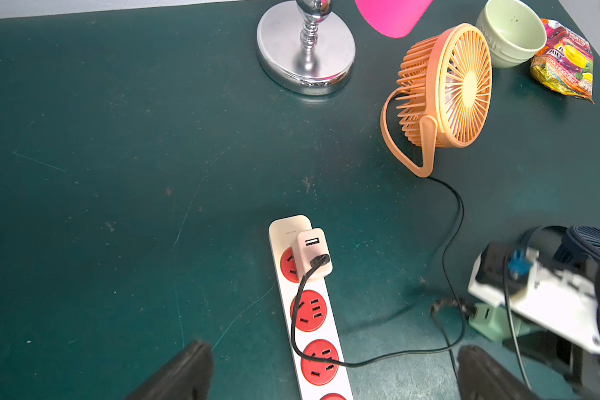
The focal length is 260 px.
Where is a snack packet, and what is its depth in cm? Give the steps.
Location: (562, 61)
Endpoints: (558, 92), (573, 32)
Apparent span = √((573 - 558)² + (92 - 32)²) = 62 px
True span ≈ 10.4 cm
Depth = focal length × true span / apparent span = 260 × 10.4 / 62 = 43.6 cm
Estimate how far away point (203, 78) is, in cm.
33.8
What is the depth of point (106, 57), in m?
0.32
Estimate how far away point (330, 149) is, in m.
0.35
